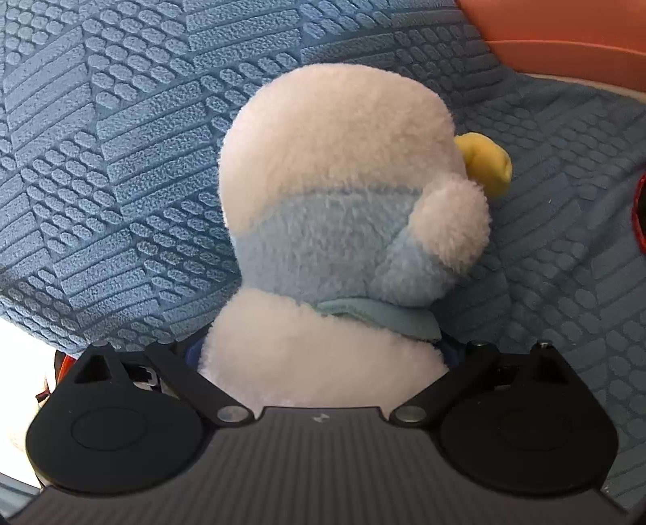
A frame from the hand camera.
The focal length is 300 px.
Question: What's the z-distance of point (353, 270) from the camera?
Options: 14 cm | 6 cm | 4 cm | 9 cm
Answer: 9 cm

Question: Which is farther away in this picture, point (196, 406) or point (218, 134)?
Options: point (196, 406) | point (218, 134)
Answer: point (218, 134)

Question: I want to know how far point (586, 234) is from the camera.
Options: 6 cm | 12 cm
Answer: 12 cm

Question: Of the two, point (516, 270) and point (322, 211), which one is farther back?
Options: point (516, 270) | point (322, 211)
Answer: point (516, 270)

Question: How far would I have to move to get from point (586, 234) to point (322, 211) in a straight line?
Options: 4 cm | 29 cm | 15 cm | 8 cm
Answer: 15 cm

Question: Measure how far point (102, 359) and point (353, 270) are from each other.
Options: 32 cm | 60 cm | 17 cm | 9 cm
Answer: 9 cm

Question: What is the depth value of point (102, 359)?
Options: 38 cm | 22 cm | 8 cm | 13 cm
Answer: 8 cm

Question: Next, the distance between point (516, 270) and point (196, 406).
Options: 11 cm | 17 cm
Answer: 17 cm

